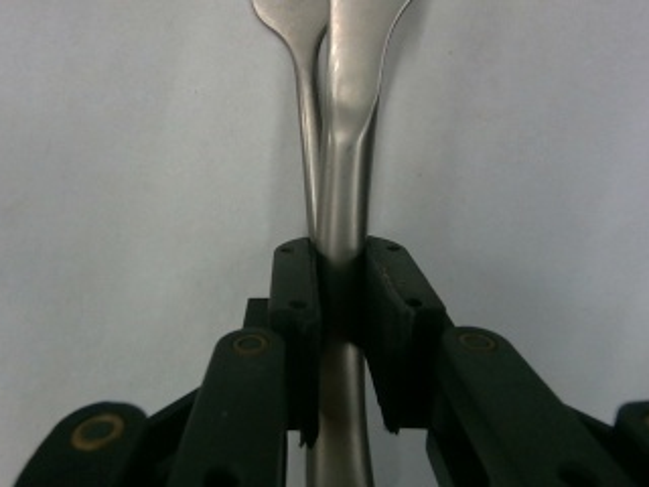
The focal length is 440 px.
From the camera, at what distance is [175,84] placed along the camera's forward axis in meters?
0.108

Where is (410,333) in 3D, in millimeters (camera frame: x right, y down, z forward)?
(13, 14, 67)

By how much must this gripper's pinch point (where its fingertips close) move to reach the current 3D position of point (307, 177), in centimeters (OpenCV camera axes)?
(-0.8, -2.4, -0.2)

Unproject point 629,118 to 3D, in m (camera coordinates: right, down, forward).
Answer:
(0.077, -0.032, 0.116)

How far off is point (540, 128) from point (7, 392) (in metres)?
0.161

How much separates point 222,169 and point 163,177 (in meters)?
0.015

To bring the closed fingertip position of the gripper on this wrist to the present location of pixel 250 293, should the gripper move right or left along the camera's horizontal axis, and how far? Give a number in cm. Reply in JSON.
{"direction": "left", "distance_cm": 2.3}

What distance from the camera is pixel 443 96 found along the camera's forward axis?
112 mm

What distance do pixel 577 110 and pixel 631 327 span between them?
0.061m

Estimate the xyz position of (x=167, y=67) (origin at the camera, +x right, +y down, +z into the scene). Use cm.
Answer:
(-3.9, -4.4, 10.7)

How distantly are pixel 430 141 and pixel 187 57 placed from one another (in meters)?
0.064

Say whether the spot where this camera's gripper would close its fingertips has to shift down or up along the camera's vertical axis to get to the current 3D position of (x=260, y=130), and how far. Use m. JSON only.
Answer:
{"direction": "up", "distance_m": 0.036}

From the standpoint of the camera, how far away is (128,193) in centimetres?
11.1

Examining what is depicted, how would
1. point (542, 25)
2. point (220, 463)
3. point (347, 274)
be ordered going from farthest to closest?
point (542, 25) → point (347, 274) → point (220, 463)

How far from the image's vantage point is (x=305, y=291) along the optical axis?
74 mm

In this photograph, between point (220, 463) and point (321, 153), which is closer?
point (220, 463)

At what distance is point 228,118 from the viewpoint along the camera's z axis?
11.0cm

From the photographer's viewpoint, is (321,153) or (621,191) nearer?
(321,153)

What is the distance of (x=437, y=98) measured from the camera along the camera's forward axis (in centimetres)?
11.2

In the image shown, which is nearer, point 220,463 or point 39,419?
point 220,463

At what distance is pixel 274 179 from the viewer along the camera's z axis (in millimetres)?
113

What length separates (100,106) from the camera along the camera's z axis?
10.8 centimetres

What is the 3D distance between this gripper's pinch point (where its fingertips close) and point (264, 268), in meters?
0.019

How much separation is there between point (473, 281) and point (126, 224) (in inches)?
3.67

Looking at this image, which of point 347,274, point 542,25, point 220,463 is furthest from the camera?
point 542,25

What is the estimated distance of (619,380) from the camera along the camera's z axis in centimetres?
12.7
